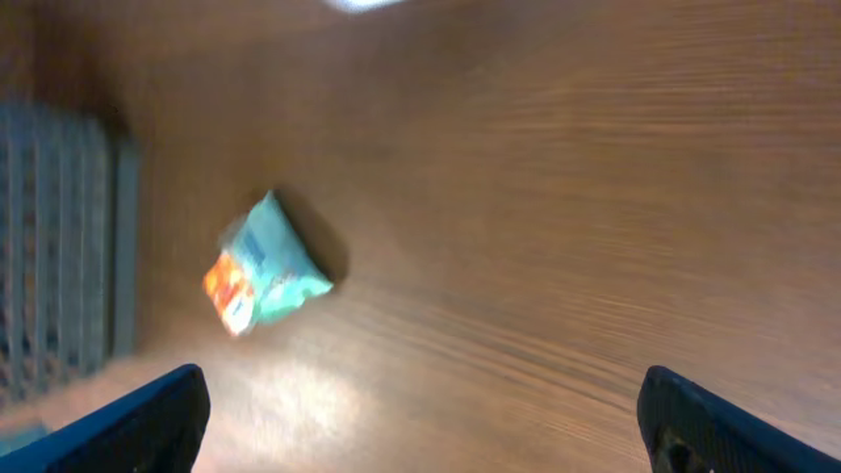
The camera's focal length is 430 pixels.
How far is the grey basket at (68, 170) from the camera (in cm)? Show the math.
Physical size ≈ 33.5 cm
Edges: (69, 114), (69, 380)
Size in the image = 380 − 114 = 266 px
Distance = focal length × physical size ÷ size in the image = 430 × 33.5 ÷ 266 = 54.2 cm
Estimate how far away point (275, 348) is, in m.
0.444
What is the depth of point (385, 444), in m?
0.371
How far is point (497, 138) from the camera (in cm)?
31.1
